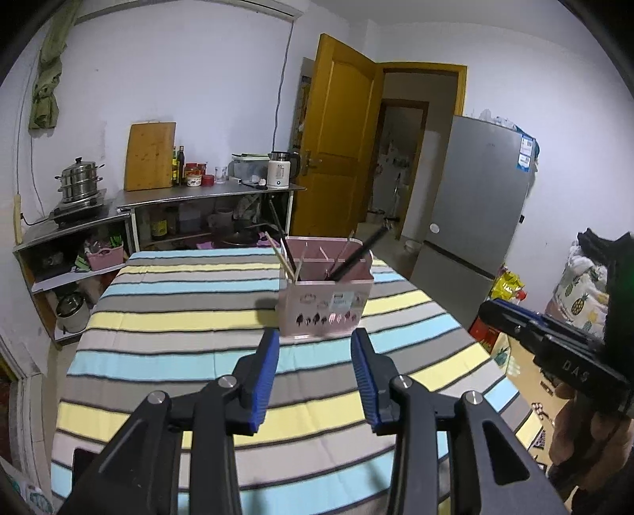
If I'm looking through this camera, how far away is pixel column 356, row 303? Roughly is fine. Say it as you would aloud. Forty centimetres
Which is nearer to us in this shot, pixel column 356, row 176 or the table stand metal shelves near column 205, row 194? The table stand metal shelves near column 205, row 194
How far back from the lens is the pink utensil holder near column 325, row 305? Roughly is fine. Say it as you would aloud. Thirty-nine centimetres
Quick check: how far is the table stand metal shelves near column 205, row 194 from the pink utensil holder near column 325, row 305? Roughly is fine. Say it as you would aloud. One hundred ten centimetres
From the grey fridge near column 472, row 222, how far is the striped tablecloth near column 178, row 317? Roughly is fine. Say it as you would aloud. One hundred thirty-one centimetres
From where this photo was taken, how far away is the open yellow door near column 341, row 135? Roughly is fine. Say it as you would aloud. One hundred seventy-two centimetres
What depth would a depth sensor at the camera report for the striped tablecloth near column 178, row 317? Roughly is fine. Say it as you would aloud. Thirty-eight centimetres
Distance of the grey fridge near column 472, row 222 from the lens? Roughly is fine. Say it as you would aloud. One hundred six centimetres
